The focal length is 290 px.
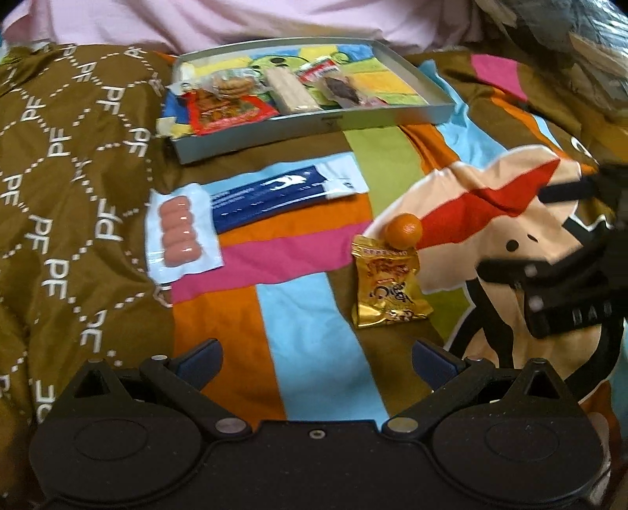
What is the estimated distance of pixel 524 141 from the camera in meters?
0.29

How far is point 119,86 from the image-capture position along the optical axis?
211mm

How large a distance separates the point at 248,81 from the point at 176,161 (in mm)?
119

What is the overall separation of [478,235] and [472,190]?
6.5cm

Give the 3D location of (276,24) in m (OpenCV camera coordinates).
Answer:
(-0.066, -0.394, 0.343)

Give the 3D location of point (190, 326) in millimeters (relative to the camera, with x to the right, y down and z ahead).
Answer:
(-95, 41, 201)

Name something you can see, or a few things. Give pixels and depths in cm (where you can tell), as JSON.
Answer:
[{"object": "tray", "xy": [314, 122], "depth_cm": 27.8}, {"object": "brown quilted cover", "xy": [59, 165]}]

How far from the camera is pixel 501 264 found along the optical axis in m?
0.15

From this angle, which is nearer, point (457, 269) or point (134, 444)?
point (134, 444)

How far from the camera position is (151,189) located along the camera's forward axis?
0.25m

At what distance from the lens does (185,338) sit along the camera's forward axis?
0.633ft

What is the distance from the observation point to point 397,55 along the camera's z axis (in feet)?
1.23

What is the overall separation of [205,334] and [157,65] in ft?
1.09

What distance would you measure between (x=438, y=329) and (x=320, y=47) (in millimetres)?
477

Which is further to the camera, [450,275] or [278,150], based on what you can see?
[278,150]

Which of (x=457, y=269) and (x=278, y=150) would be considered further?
(x=278, y=150)

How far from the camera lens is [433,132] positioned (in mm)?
323

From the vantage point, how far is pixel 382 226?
0.909ft
